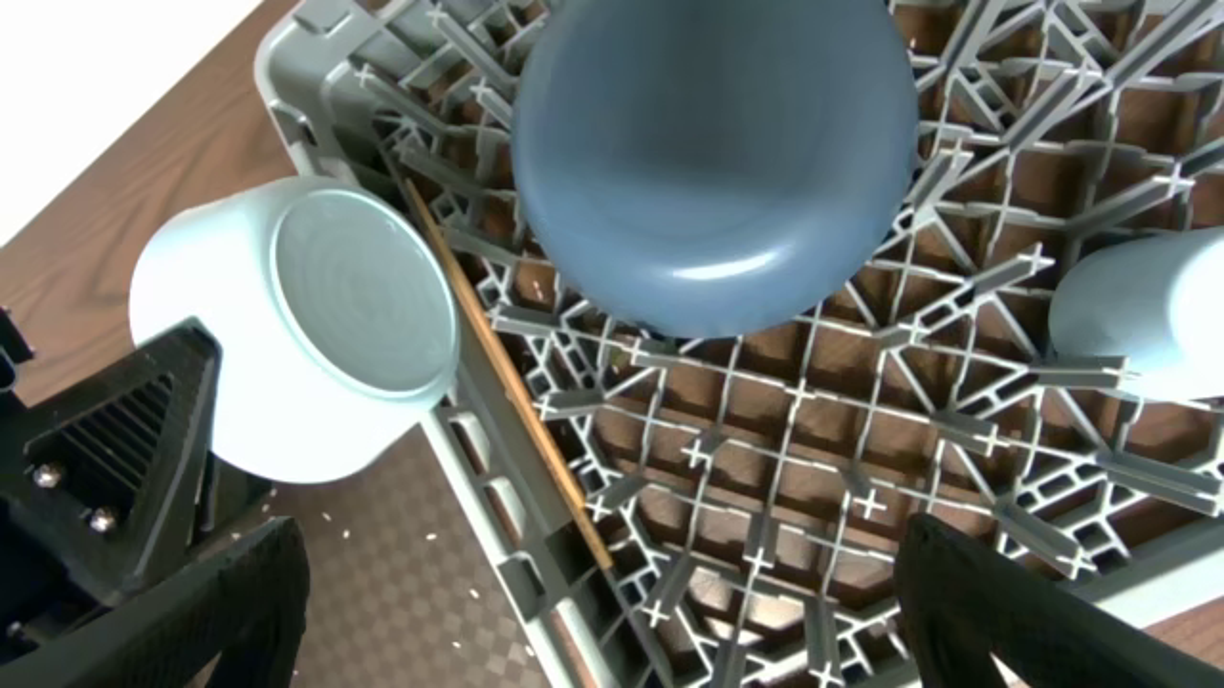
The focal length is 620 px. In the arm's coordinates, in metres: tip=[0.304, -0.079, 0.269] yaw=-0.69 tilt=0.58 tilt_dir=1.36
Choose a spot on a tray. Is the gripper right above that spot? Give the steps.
Tray: at (754, 448)
Spot straight below the gripper: (745, 439)
Gap right in the image ≈ 0.005 m
Gap up in the image ≈ -0.004 m
Image right, in the arm's axes = (cos(yaw), sin(yaw)) = (cos(-0.69), sin(-0.69)) = (0.771, -0.637)
Image up, in the arm's axes = (-sin(yaw), cos(yaw)) = (0.637, 0.771)
Move = gap right × image right + gap up × image up = 0.005 × (0.771, -0.637) + (-0.004) × (0.637, 0.771) = (0.001, -0.006) m
Target = tip + move = (0.304, -0.079) + (0.001, -0.006) = (0.305, -0.085) m
Length of the move = √(0.001² + (-0.006)²) = 0.006 m
Lined up (within 0.02 m)? 0.006 < 0.02, so yes
